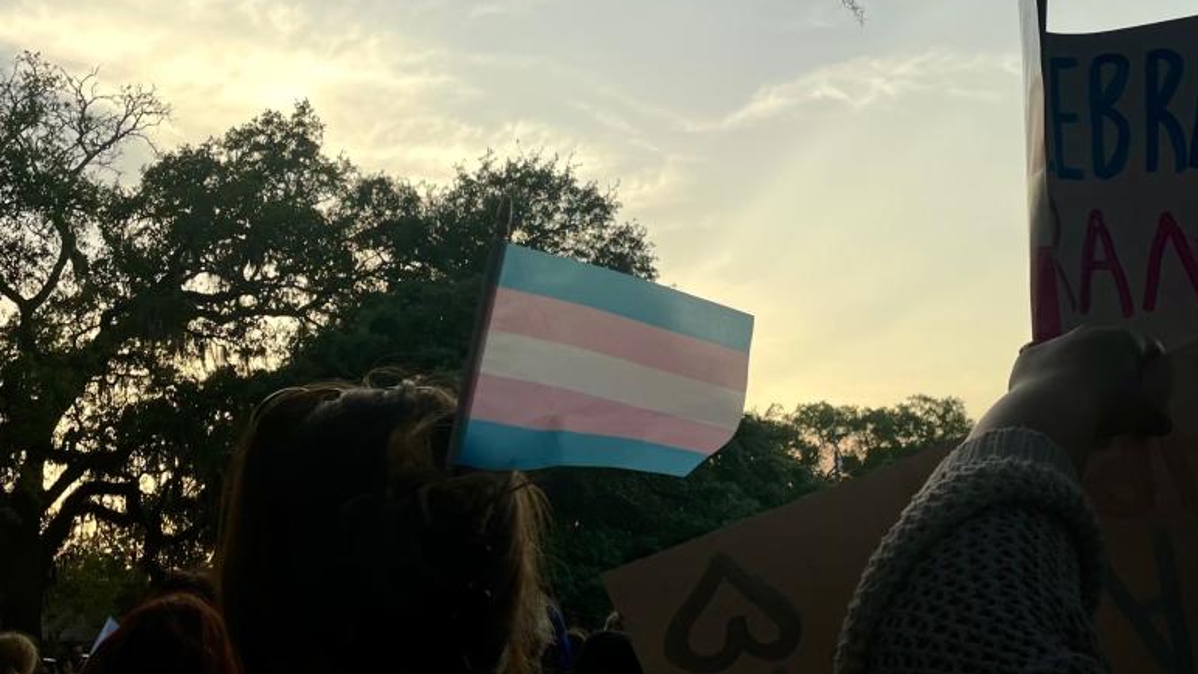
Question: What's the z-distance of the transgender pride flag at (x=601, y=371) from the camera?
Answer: 135.1 cm

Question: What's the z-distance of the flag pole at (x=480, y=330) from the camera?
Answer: 126.9 cm

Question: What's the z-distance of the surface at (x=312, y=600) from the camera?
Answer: 118.5 cm

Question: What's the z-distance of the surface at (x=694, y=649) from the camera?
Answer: 135.3 cm

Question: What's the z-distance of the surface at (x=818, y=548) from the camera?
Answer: 132.6 cm

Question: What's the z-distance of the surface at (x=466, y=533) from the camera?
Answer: 118.8 cm

